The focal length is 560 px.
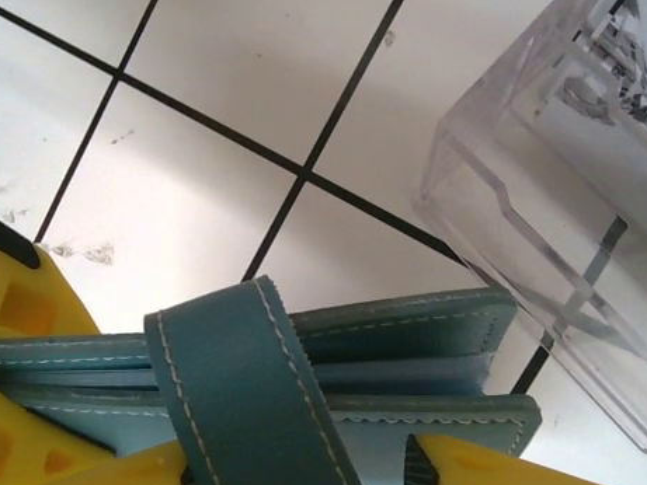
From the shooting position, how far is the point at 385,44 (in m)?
0.200

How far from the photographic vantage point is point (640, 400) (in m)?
0.164

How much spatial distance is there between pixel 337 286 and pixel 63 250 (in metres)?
0.126

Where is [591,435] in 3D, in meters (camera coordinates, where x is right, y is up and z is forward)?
(0.080, -0.058, 0.167)

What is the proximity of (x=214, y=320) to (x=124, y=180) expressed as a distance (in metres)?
0.165

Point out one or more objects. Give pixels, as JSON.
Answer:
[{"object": "clear plastic tray", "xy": [577, 229]}]

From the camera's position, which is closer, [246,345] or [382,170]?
[246,345]

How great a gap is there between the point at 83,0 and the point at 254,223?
0.449ft

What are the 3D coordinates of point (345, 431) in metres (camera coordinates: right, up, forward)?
(0.004, -0.032, 0.092)

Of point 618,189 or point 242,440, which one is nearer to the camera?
point 242,440

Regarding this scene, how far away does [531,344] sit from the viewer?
6.88 inches

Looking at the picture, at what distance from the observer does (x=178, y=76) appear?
22.7 centimetres

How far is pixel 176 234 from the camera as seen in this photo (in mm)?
219

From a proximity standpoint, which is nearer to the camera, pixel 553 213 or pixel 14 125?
pixel 553 213

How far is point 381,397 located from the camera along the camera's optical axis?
3.62 inches

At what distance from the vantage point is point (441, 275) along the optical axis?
18.5 cm

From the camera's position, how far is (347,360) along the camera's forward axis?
9.4cm

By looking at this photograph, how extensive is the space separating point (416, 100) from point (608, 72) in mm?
69
